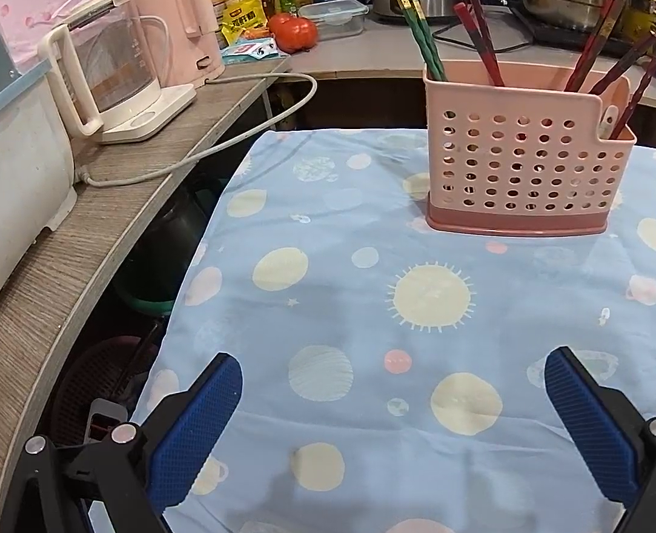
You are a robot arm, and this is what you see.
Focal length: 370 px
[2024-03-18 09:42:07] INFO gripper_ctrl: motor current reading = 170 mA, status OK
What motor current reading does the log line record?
The log line records a motor current reading of 170 mA.
Compared with the tomato at (294,31), is the utensil holder at (528,165) farther from the camera?
No
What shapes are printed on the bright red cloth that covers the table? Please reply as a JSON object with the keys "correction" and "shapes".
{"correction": "The cloth covering the table is light blue, not bright red.", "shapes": "circles and planet-like shapes"}
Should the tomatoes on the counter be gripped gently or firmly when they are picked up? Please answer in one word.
Gently
Find out if the blue tablecloth at (450,334) is farther than 13 centimetres from the camera
Yes
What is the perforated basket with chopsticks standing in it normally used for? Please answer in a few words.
Storing and draining utensils
